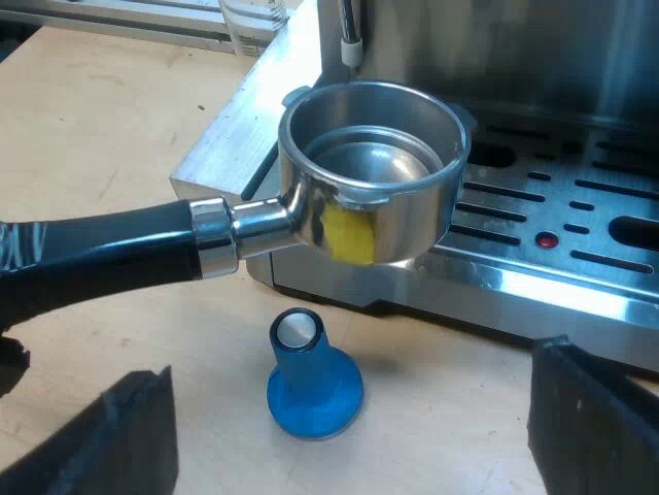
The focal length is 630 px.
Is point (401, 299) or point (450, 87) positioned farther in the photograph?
point (450, 87)

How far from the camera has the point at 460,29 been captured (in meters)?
0.35

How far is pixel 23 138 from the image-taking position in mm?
503

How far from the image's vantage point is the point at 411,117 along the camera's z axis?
21.8cm

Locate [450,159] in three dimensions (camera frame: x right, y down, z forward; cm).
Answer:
(3.6, -3.2, 20.4)

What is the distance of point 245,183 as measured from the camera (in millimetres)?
369

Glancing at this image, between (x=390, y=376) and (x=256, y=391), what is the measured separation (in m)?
0.07

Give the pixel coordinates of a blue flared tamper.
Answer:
(309, 387)

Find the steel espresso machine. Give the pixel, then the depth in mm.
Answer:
[577, 62], 338 mm

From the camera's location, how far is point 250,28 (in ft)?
1.49

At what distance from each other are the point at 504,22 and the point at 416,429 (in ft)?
0.71

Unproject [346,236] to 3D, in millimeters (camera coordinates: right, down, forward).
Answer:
(2, -7, 188)

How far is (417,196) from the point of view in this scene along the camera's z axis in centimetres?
17.9

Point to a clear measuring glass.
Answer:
(252, 26)

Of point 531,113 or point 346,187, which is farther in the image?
point 531,113

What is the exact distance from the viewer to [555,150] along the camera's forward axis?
13.72 inches

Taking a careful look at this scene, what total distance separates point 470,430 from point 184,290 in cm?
18.9

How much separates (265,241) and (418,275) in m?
0.13

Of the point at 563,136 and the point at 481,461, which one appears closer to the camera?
the point at 481,461

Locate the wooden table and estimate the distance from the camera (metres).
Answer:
[103, 124], 0.502 metres

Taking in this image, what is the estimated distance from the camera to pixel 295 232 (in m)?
0.20
